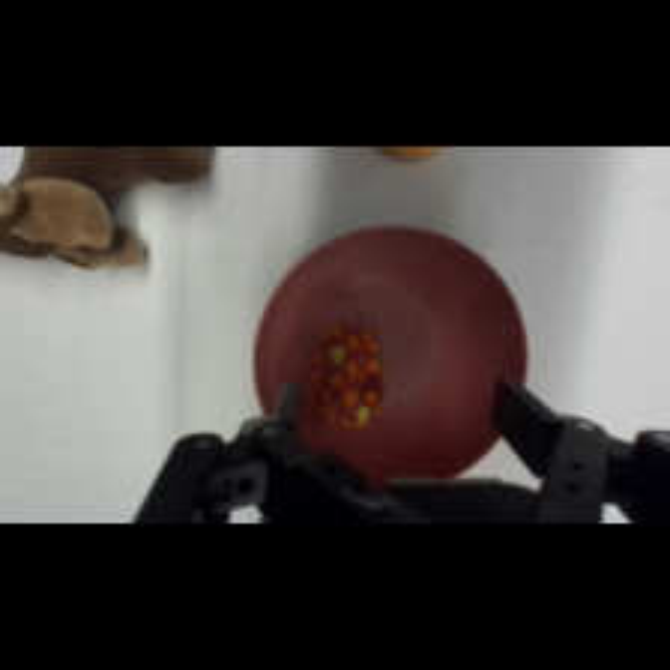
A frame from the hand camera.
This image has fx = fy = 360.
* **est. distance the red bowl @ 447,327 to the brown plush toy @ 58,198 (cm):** 27.3
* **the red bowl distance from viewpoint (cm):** 27.9
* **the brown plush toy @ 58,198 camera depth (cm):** 22.0
